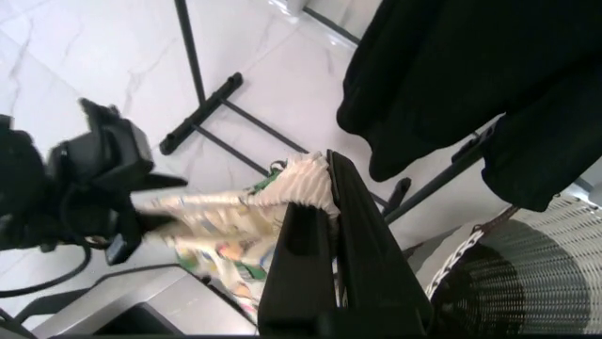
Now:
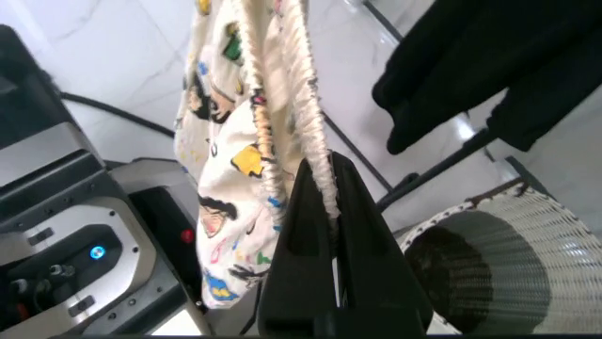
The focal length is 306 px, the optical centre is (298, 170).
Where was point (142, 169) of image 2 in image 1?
[109, 291]
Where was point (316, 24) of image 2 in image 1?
[259, 48]
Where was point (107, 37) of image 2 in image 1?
[39, 132]
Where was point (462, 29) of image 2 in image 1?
[418, 47]
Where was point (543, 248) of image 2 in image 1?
[566, 238]
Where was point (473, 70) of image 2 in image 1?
[447, 103]
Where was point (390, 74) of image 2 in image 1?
[350, 101]
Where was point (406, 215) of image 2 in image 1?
[410, 225]
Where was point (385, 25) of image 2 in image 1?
[331, 27]
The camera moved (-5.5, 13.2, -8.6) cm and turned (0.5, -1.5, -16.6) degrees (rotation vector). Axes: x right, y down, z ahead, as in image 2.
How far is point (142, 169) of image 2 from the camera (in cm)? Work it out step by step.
In image 1: (109, 291)
Lens distortion: small
With the camera's turn undone = (109, 291) rotated by (-0.5, 1.5, 16.6) degrees = (93, 235)
Parallax in y = 235 - 169 = 66 px
Pixels from centre = 235 - 170 = 65 px
Depth = (focal length · move down - pixels from centre · move ahead) / parallax = (306 · 13.2 - 65 · (-8.6)) / 66 = (4039.2 - (-559)) / 66 = 4598.2 / 66 = 69.7 cm
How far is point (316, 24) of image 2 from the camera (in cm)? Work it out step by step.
In image 1: (259, 48)
Lens distortion: small
With the camera's turn undone = (259, 48) rotated by (-0.5, 1.5, 16.6) degrees = (303, 46)
Parallax in y = 46 - 24 = 22 px
Pixels from centre = 46 - 170 = -124 px
Depth = (focal length · move down - pixels from centre · move ahead) / parallax = (306 · 13.2 - (-124) · (-8.6)) / 22 = (4039.2 - 1066.4) / 22 = 2972.8 / 22 = 135.1 cm
